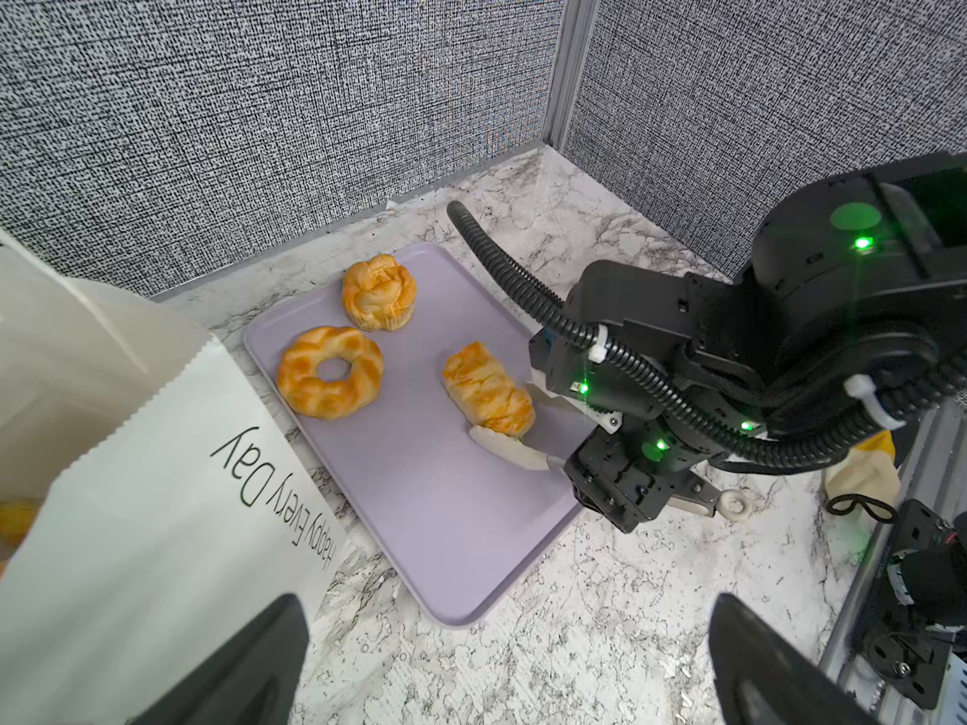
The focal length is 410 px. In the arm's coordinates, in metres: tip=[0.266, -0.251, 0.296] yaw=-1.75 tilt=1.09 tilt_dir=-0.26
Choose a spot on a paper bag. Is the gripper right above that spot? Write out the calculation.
Paper bag: pixel (149, 514)
Spot straight below the gripper: (444, 673)
Error right in the picture ≈ -0.113 m
Error up in the picture ≈ 0.035 m
Picture right, in the arm's axes = (cos(yaw), sin(yaw)) = (cos(-1.75), sin(-1.75)) = (-0.178, -0.984)
Picture up, in the arm's axes = (-sin(yaw), cos(yaw)) = (0.984, -0.178)
Move = error right × picture right + error up × picture up = -0.113 × (-0.178, -0.984) + 0.035 × (0.984, -0.178) = (0.055, 0.105) m
Target = tip + move = (0.266, -0.251) + (0.055, 0.105) = (0.321, -0.146) m
Length of the move = √(0.055² + 0.105²) = 0.119 m
Lined up (within 0.02 m)? 0.119 ≥ 0.02, so no
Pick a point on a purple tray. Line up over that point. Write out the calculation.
Purple tray: pixel (444, 514)
Spot straight below the gripper: (444, 673)
Error right in the picture ≈ -0.008 m
Error up in the picture ≈ 0.116 m
Picture right, in the arm's axes = (cos(yaw), sin(yaw)) = (cos(-1.75), sin(-1.75)) = (-0.178, -0.984)
Picture up, in the arm's axes = (-sin(yaw), cos(yaw)) = (0.984, -0.178)
Move = error right × picture right + error up × picture up = -0.008 × (-0.178, -0.984) + 0.116 × (0.984, -0.178) = (0.116, -0.013) m
Target = tip + move = (0.266, -0.251) + (0.116, -0.013) = (0.382, -0.264) m
Length of the move = √(0.116² + (-0.013)²) = 0.117 m
Already lined up (within 0.02 m)? 0.117 ≥ 0.02, so no
